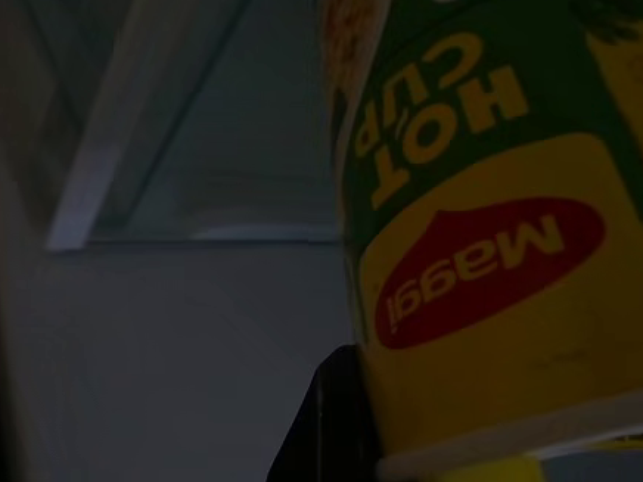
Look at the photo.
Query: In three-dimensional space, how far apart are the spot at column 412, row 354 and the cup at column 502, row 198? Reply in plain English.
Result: 2.1 centimeters
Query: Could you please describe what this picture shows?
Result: A dimly lit, close-up view shows an upside-down yellow and green Maggi Hot Cup container beside a dark gripper finger, with a pale surface and a framed panel behind it.
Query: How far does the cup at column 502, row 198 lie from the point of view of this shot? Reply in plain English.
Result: The depth is 7.1 centimeters.
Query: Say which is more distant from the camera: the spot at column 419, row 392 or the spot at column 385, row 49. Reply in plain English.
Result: Farther: the spot at column 385, row 49
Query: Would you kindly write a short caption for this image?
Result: An upside-down Maggi cup seen up close in dim light.
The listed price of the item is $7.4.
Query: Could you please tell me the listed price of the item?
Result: $7.4
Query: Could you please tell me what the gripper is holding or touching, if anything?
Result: A Maggi Hot Cup container
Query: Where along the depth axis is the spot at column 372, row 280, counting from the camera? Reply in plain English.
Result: Around 8.3 centimeters.
